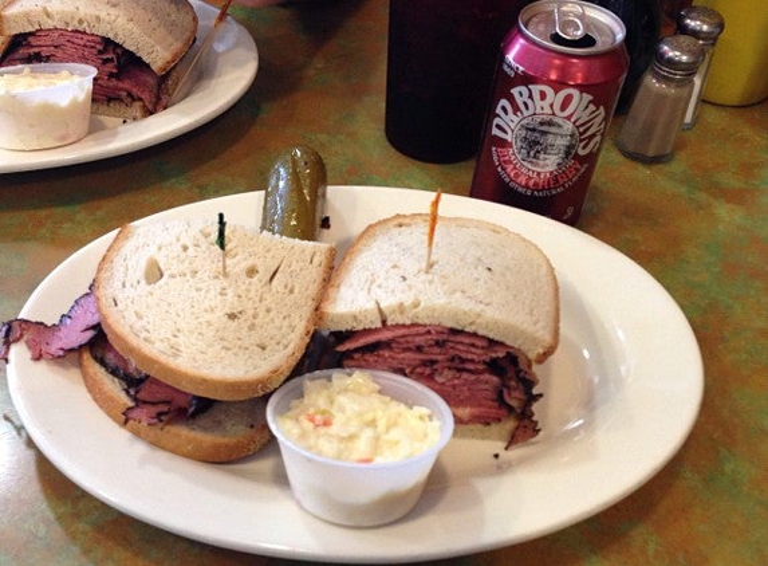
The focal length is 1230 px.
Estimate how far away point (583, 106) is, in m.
0.63
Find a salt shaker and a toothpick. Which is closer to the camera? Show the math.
Salt shaker: pixel (661, 101), depth ≈ 77.0 cm
Toothpick: pixel (432, 228), depth ≈ 57.2 cm
Compare the depths: 57.2 < 77.0
Closer: toothpick
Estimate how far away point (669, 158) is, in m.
0.81
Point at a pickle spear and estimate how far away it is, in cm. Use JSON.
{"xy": [295, 195], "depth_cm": 65.5}
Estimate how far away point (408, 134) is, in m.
0.77
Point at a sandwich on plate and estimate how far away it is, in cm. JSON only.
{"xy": [451, 317], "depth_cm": 55.6}
